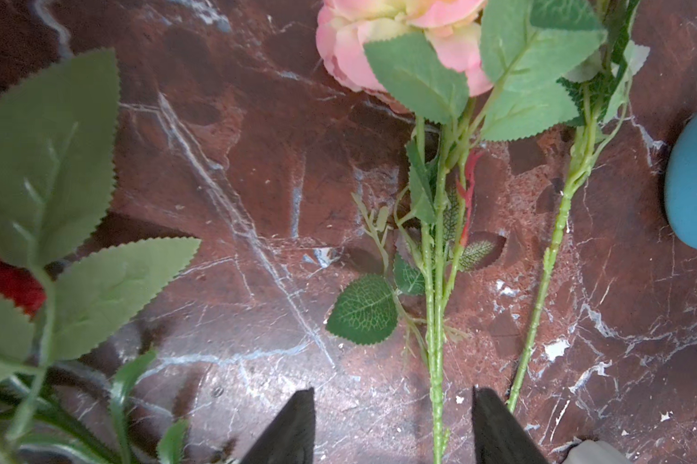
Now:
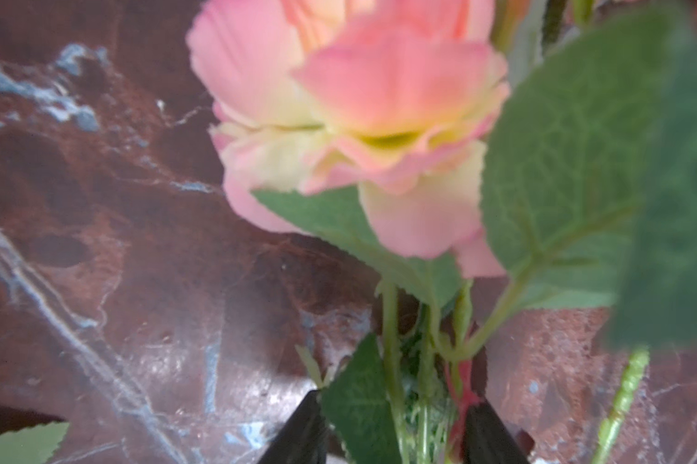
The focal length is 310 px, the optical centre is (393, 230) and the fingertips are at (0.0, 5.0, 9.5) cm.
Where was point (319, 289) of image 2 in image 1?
[366, 153]
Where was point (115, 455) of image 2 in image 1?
[230, 267]
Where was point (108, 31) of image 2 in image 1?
out of view
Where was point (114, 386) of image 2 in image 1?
[231, 214]
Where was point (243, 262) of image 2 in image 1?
[318, 130]
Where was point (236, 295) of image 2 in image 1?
[313, 153]
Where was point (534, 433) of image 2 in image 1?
[503, 268]
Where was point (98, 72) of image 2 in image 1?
out of view
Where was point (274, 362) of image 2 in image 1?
[337, 203]
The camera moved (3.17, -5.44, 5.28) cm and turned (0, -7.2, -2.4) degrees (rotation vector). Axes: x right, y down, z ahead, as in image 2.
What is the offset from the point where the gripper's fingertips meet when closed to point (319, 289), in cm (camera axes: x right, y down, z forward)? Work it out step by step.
In image 1: (366, 153)
Lens distortion: small
Corrected for the turn = (366, 153) rotated by (0, 7.2, 2.4) degrees = (408, 153)
Shift in y = 153 - 289 = -136 px
Pixels from centre = 153 - 230 = -77 px
Depth = (focal length * move down - pixels from centre * move ahead) / shift = (310 * (-5.44) - (-77) * 5.28) / (-136) = (-1686.4 - (-406.56)) / (-136) = -1279.84 / (-136) = 9.4 cm
Right of the camera = (x - centre x) * depth / focal length = (319 - 393) * 9.4 / 310 = -2.2 cm
Down from the camera = (y - centre y) * depth / focal length = (289 - 230) * 9.4 / 310 = 1.8 cm
Offset = (right, down, depth) - fingertips = (-2.2, 1.8, 9.4) - (0.0, 5.0, 9.5) = (-2.2, -3.2, -0.1) cm
Is that point where the fingertips would close? no
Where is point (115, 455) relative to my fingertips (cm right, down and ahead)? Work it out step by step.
In image 1: (230, 267)
Lens distortion: small
Corrected for the turn = (230, 267) rotated by (0, 7.2, 2.4) degrees = (276, 259)
Shift in y = 259 - 455 = -196 px
Pixels from centre = 259 - 230 = 29 px
Depth = (focal length * move down - pixels from centre * move ahead) / shift = (310 * (-5.44) - 29 * 5.28) / (-196) = (-1686.4 - 153.12) / (-196) = -1839.52 / (-196) = 9.4 cm
Right of the camera ≈ -8.5 cm
Down from the camera ≈ 6.4 cm
Offset = (right, down, depth) - fingertips = (-8.5, 6.4, 9.4) - (0.0, 5.0, 9.5) = (-8.5, 1.4, -0.1) cm
Is that point where the fingertips would close? no
